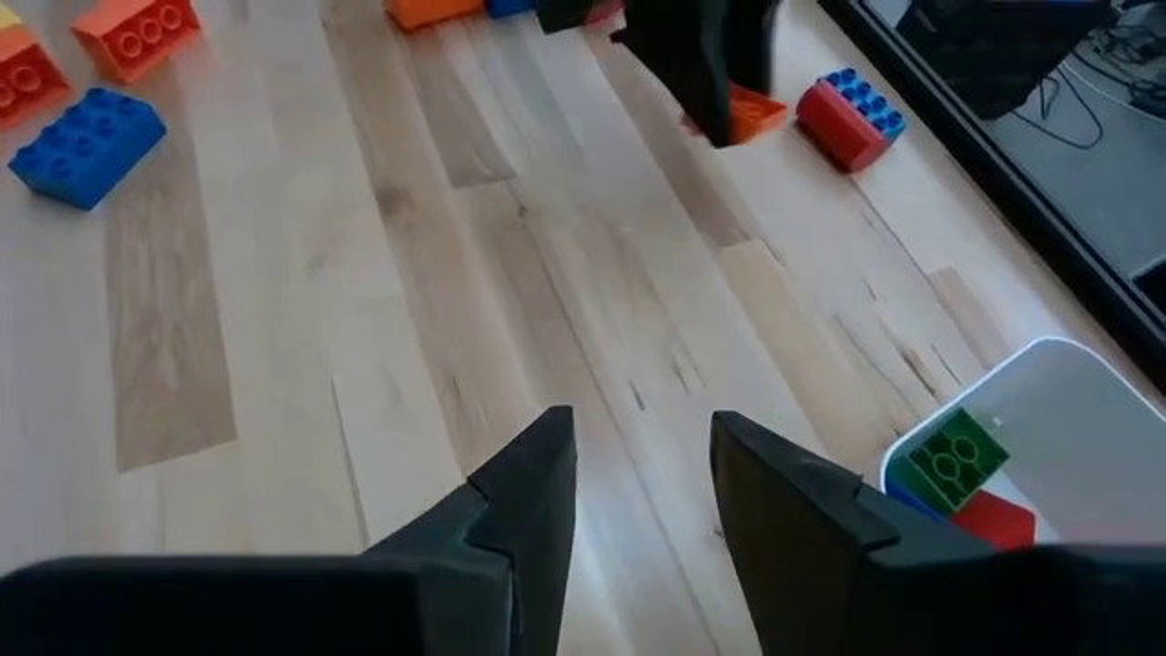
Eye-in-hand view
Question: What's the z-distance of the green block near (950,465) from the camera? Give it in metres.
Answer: 0.279m

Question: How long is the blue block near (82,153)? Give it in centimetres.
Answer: 6.5cm

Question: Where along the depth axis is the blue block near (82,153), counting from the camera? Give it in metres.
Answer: 0.297m

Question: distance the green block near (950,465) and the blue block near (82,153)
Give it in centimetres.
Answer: 45.4cm

